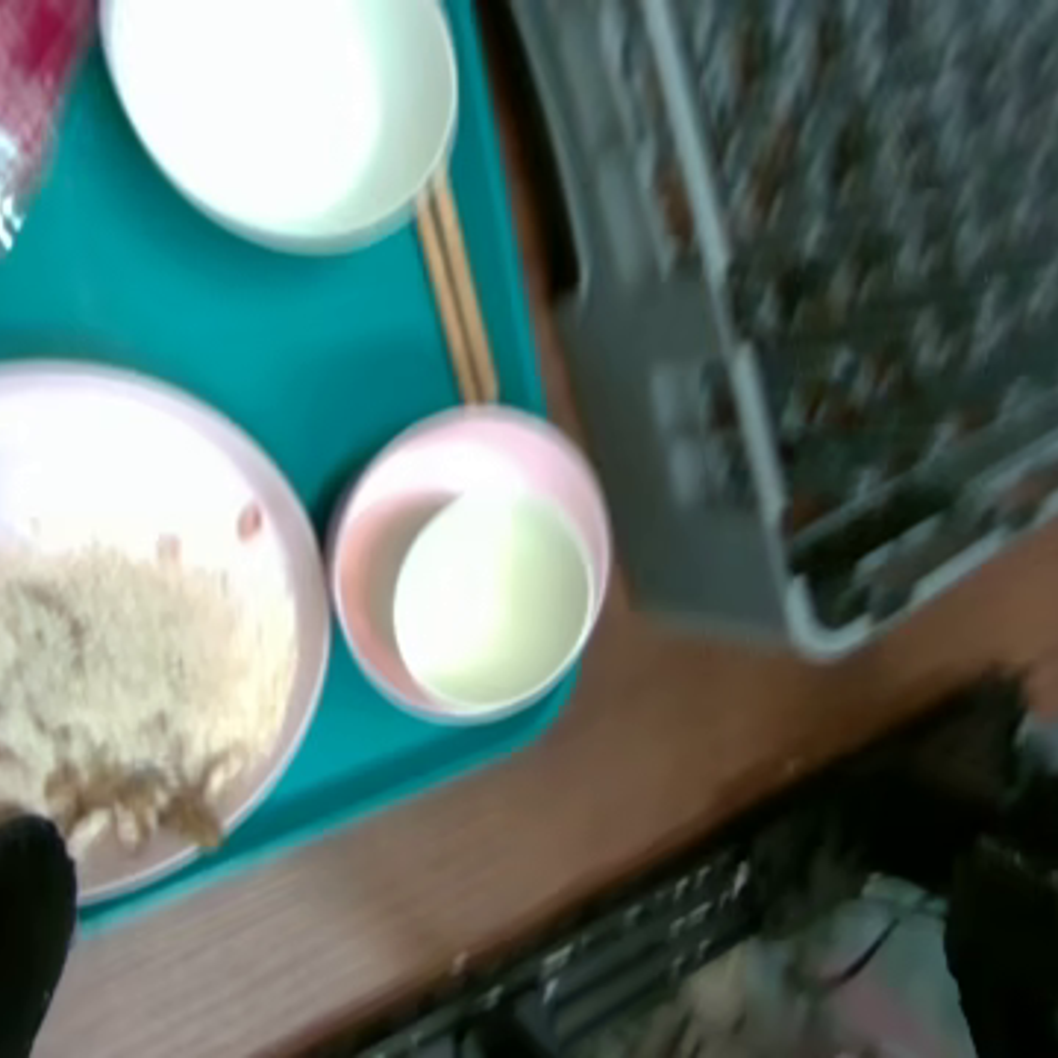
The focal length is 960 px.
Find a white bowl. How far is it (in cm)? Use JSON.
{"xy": [286, 92], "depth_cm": 31.6}
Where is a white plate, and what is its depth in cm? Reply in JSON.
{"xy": [45, 454], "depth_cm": 32.4}
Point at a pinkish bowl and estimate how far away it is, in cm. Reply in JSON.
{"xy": [474, 451], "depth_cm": 36.4}
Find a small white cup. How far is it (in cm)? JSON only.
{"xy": [495, 589], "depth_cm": 35.4}
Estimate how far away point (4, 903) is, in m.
0.082
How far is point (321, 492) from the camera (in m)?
0.379
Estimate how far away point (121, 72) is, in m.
0.285
